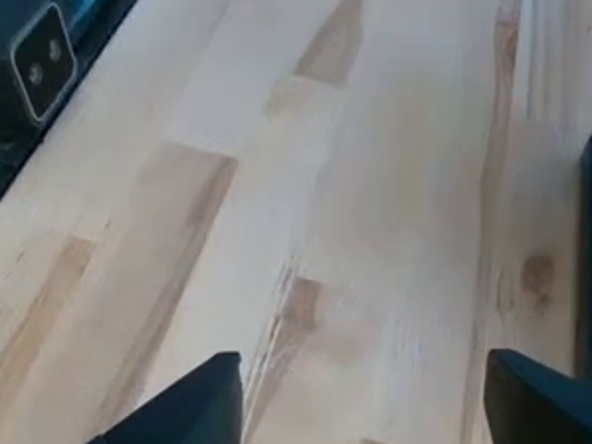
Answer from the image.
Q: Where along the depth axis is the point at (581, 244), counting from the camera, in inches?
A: About 12.6 inches.
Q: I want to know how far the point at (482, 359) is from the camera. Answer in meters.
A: Roughly 0.275 meters from the viewpoint.
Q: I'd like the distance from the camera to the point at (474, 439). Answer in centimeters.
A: The point at (474, 439) sits about 25.4 centimeters away.
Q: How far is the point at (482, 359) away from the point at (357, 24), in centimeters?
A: Close to 22.5 centimeters.
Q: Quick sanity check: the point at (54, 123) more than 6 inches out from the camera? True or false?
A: True.
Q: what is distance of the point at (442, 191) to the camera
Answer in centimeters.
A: Its depth is about 33.0 centimeters.
